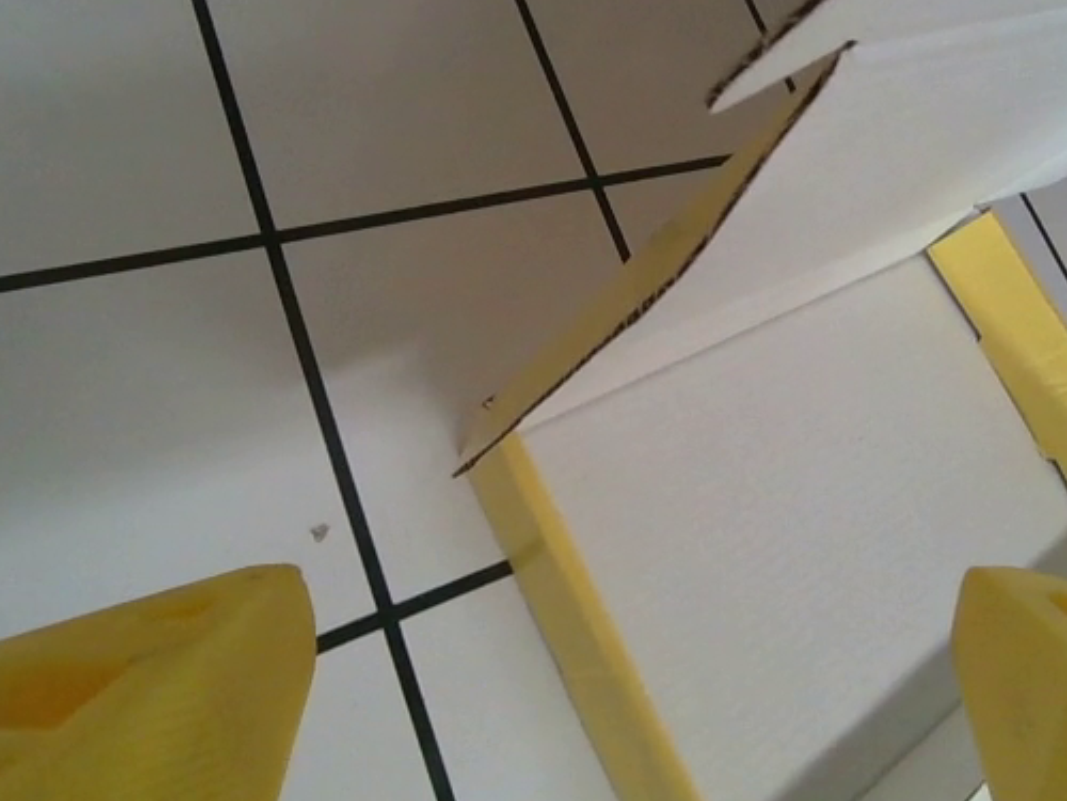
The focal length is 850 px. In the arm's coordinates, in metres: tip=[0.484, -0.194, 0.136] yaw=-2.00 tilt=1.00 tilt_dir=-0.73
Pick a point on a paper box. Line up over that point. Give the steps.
Paper box: at (743, 481)
Going straight down, the gripper lands at: (402, 669)
Offset right in the image ≈ 0.094 m
Offset up in the image ≈ 0.055 m
Image right, in the arm's axes = (cos(yaw), sin(yaw)) = (cos(-2.00), sin(-2.00)) = (-0.416, -0.909)
Image up, in the arm's axes = (-sin(yaw), cos(yaw)) = (0.909, -0.416)
Move = offset right × image right + offset up × image up = 0.094 × (-0.416, -0.909) + 0.055 × (0.909, -0.416) = (0.011, -0.108) m
Goal = tip + move = (0.484, -0.194) + (0.011, -0.108) = (0.495, -0.302) m
Length of the move = √(0.011² + (-0.108)²) = 0.109 m
Lined up before the move (within 0.02 m)? 0.109 ≥ 0.02, so no
